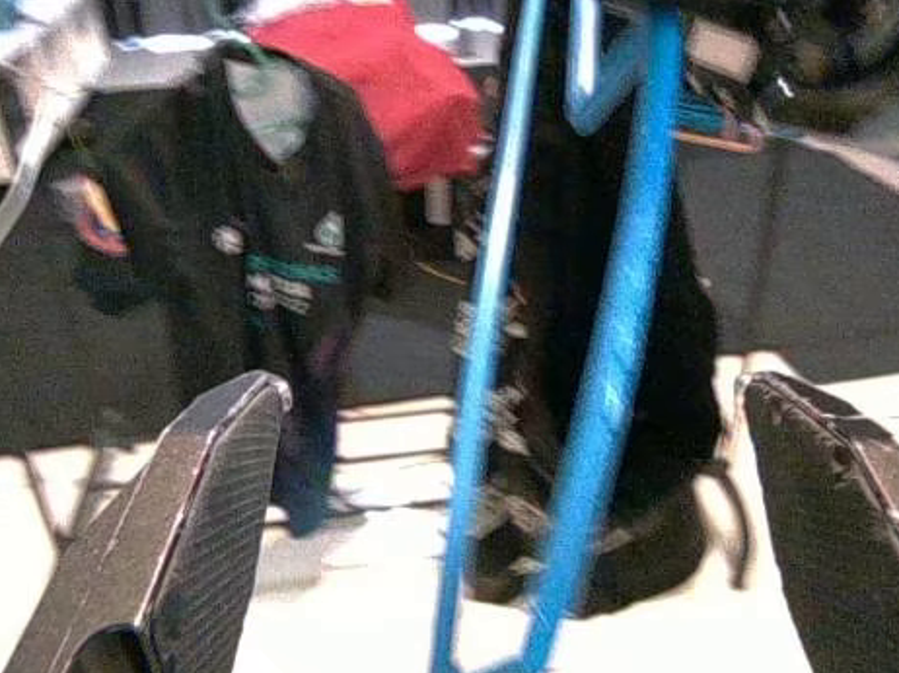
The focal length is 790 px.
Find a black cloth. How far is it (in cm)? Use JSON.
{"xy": [261, 253], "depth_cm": 90.5}
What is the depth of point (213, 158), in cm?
86.9
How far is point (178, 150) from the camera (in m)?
0.861
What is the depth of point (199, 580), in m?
0.078
